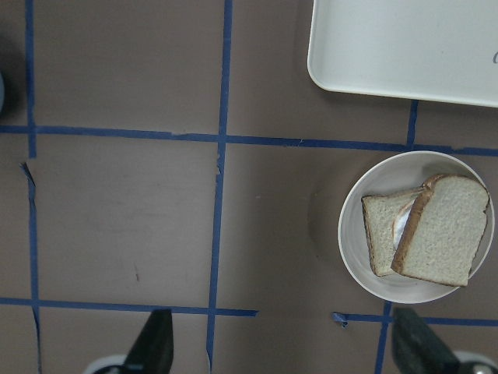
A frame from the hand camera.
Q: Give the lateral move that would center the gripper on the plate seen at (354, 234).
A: Right: 0.120 m
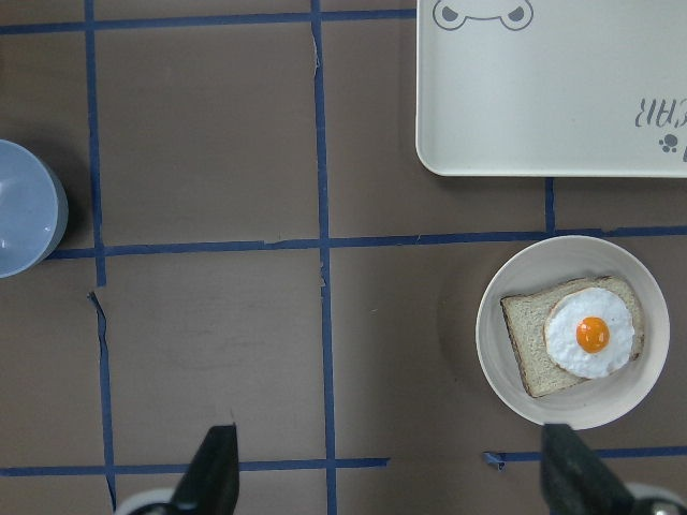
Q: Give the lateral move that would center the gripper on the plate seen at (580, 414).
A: Right: 0.226 m
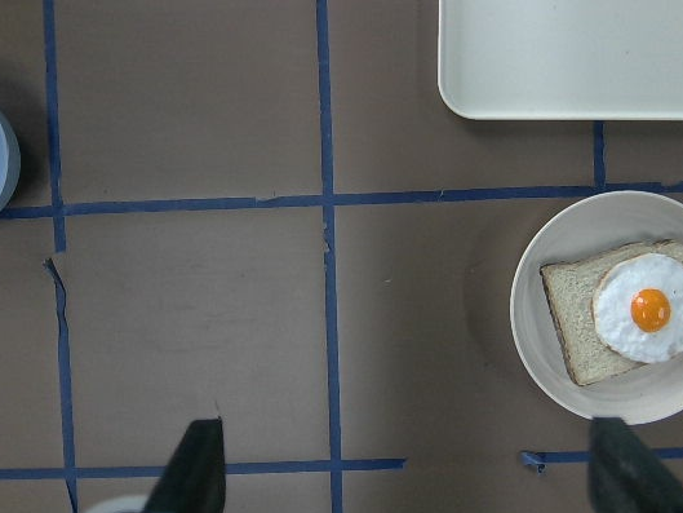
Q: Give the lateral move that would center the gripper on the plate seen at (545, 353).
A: Right: 0.151 m
